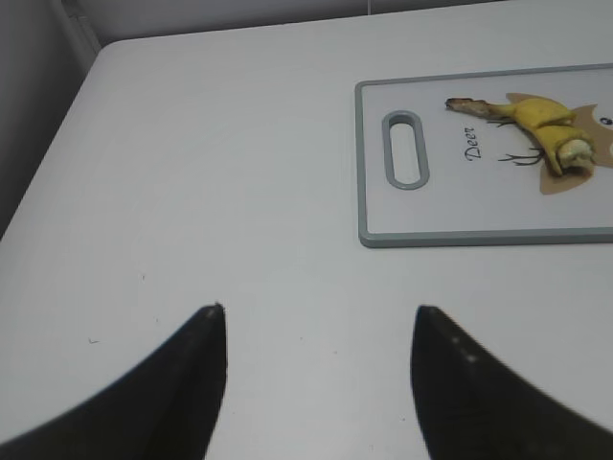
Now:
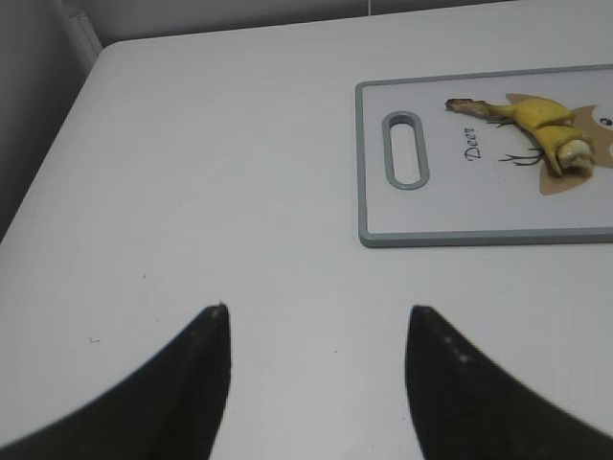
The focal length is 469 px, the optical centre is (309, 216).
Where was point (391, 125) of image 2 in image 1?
[391, 124]
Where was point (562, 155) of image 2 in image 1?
[563, 155]
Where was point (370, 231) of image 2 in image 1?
[370, 231]
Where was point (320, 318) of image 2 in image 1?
[320, 319]
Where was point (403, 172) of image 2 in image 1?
[403, 171]
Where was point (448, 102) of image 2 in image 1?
[448, 101]
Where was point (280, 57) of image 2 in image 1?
[279, 56]
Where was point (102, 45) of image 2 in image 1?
[101, 45]
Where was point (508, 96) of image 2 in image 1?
[508, 95]
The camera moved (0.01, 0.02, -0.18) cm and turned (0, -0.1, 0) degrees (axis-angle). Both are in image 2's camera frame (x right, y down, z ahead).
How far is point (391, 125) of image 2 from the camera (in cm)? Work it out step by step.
In image 1: (391, 124)
Lens distortion: small
With the camera's turn undone = (391, 124) rotated by (0, 0.1, 0) degrees = (392, 124)
Parallax in x = 392 - 391 = 1 px, too small to triangulate
Depth by eye ≈ 50.2 cm
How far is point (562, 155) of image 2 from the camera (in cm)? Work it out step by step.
In image 1: (563, 155)
Lens distortion: small
With the camera's turn undone = (563, 155) rotated by (0, 0.1, 0) degrees = (564, 155)
Parallax in x = 564 - 562 = 2 px, too small to triangulate
Depth by eye ≈ 41.8 cm
